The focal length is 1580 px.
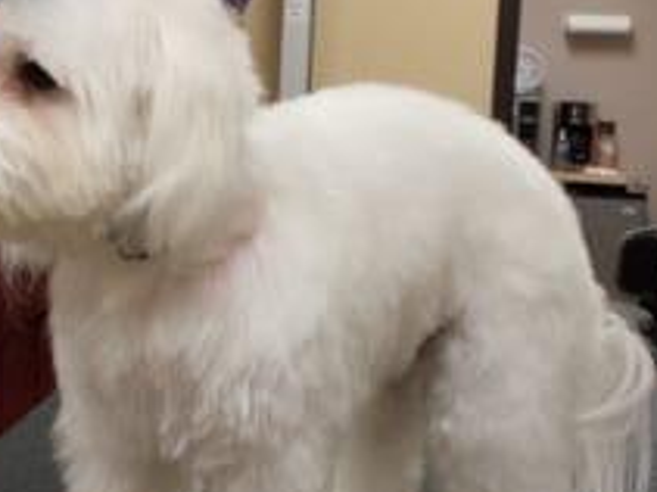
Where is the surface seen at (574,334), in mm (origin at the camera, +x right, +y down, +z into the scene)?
(230, 83, 1486)

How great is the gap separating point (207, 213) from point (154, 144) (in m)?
0.06

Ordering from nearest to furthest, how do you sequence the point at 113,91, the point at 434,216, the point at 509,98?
the point at 113,91, the point at 434,216, the point at 509,98

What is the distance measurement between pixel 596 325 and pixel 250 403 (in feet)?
1.68

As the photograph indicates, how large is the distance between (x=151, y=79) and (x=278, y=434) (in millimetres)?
283

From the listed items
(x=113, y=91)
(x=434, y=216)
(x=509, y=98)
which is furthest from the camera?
(x=509, y=98)

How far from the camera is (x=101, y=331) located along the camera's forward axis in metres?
1.19

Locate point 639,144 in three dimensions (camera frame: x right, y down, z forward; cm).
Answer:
(160, -52, 814)

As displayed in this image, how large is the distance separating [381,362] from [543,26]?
22.6ft

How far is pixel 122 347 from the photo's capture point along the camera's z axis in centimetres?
118

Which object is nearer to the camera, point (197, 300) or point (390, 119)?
point (197, 300)

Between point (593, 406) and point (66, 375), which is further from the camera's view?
point (593, 406)

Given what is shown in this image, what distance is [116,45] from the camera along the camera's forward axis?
3.60 ft

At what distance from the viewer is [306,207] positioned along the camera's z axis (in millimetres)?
1218

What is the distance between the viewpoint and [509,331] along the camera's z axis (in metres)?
1.41

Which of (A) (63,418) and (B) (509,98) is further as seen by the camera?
(B) (509,98)

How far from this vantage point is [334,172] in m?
1.27

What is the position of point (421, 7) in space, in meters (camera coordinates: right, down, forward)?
(0.21, -0.54, 3.60)

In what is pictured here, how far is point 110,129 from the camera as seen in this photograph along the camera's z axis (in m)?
1.10

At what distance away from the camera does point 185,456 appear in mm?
1213

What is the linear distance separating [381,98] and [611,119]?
6.85m

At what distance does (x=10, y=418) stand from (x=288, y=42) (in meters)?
1.32

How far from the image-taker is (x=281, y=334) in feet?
3.82
